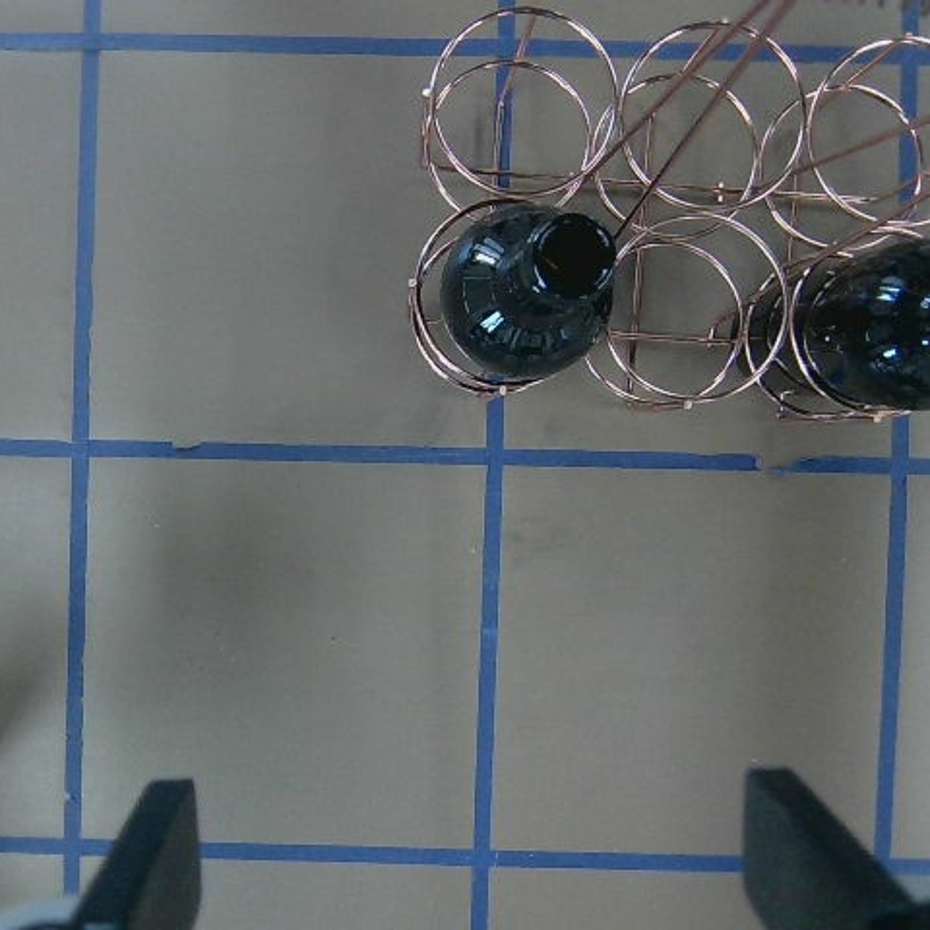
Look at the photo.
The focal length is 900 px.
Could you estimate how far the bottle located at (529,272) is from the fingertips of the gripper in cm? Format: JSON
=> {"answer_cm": 16.8}
